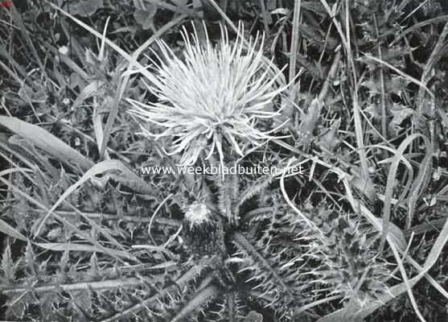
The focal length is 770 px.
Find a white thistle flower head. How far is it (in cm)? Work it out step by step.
Location: (211, 97)
Edge pixels: (141, 127), (278, 69)
Size in the image = √((278 − 141)² + (127 − 69)²) = 149 px
True size ≈ 4.0 cm
Distance from the camera = focal length × true size / size in the image = 770 × 4.0 / 149 = 20.7 cm
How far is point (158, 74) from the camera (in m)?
0.219
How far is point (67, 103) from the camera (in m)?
0.228
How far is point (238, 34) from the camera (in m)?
0.215
